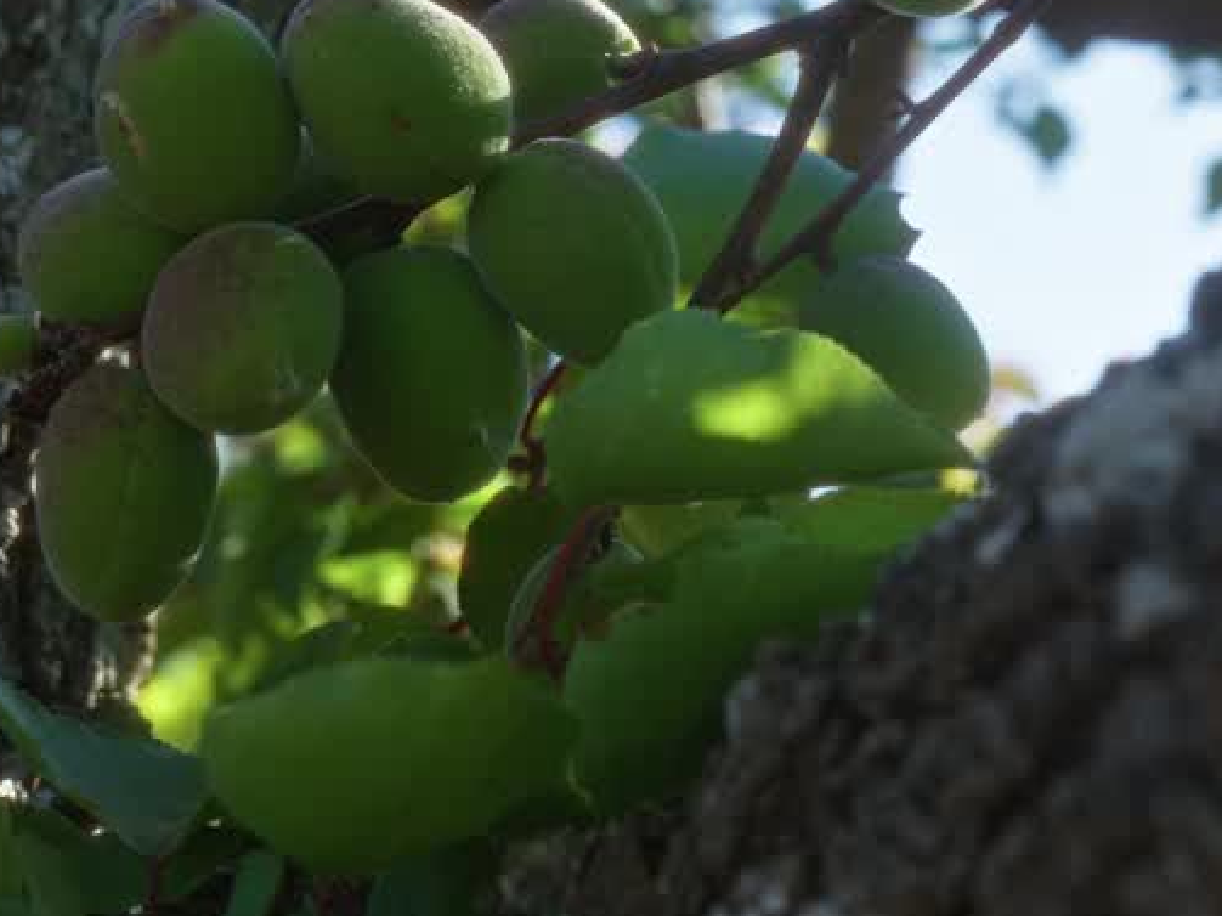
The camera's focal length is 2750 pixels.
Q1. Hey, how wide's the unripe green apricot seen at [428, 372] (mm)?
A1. 27

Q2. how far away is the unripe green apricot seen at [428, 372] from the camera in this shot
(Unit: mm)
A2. 371

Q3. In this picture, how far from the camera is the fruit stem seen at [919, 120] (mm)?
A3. 393

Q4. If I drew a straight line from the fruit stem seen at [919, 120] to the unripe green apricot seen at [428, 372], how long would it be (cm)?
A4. 8.1

